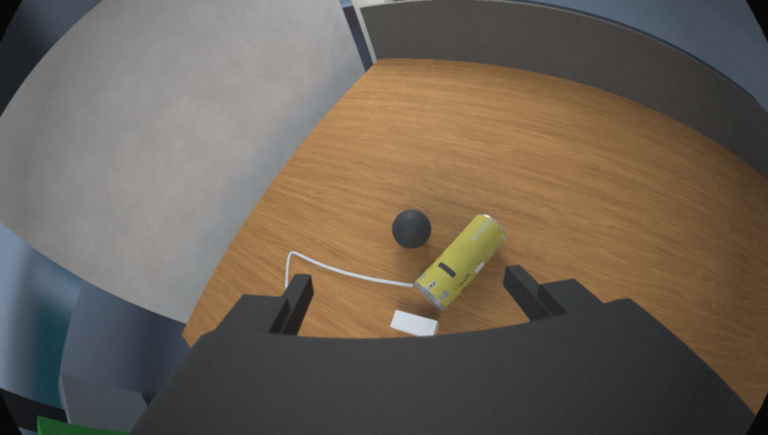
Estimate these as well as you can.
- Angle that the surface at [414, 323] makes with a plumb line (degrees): 90 degrees
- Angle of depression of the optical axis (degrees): 56 degrees
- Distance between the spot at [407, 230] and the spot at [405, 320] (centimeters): 11.7 centimeters
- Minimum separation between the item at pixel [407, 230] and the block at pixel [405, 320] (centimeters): 8.9 centimeters
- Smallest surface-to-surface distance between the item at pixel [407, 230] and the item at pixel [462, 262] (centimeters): 3.1 centimeters
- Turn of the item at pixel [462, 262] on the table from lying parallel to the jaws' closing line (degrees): 41 degrees
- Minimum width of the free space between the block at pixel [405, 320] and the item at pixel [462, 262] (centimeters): 1.5 centimeters
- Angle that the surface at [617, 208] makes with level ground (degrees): 0 degrees
